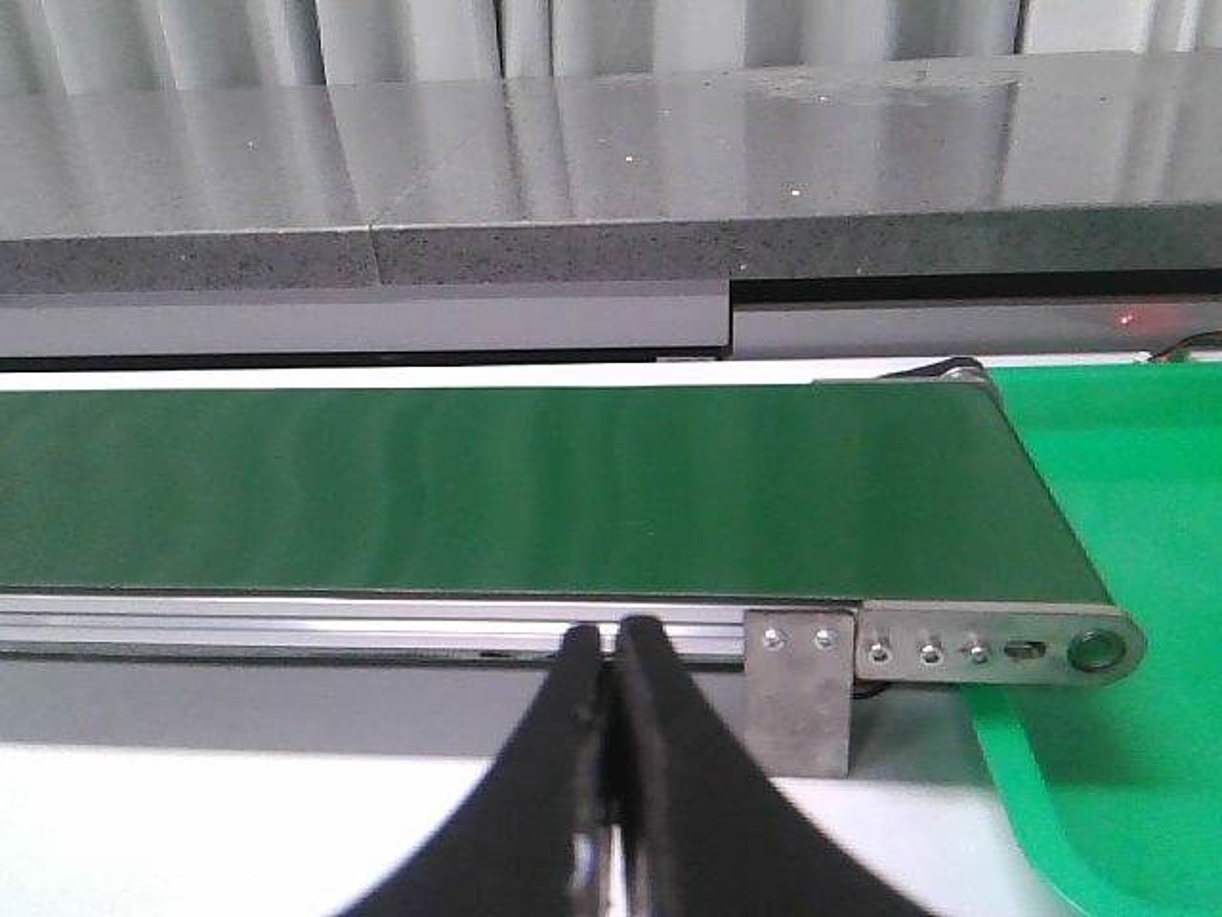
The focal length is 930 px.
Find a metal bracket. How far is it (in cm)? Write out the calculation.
Position in the image: (795, 648)
Endpoints: (747, 692), (850, 692)
Span in pixels = 850 - 747 = 103 px
Real span ≈ 3.2 cm
Distance = focal length × real span / span in pixels = 930 × 3.2 / 103 = 28.9 cm
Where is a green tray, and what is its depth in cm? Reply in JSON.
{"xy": [1110, 772], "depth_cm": 30.2}
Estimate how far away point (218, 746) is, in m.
0.35
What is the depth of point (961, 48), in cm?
100.9
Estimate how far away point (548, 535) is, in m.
0.32
